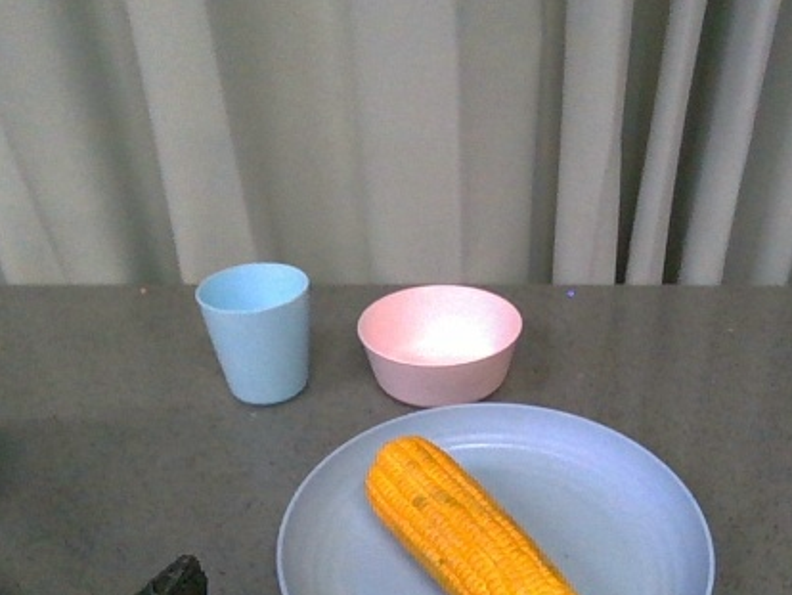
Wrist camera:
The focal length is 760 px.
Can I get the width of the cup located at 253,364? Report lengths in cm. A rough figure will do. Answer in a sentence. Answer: The breadth of the cup located at 253,364 is about 7 centimetres.
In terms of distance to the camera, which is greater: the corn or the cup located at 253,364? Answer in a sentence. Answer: Ranking the corn and the cup located at 253,364 by depth, the farther comes out as the cup.
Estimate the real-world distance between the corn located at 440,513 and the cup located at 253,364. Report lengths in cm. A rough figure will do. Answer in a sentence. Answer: The segment joining the corn located at 440,513 and the cup located at 253,364 has a length of 21 centimetres.
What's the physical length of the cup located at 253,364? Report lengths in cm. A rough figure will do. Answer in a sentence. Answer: Lengthwise, the cup located at 253,364 comes in at around 10 centimetres.
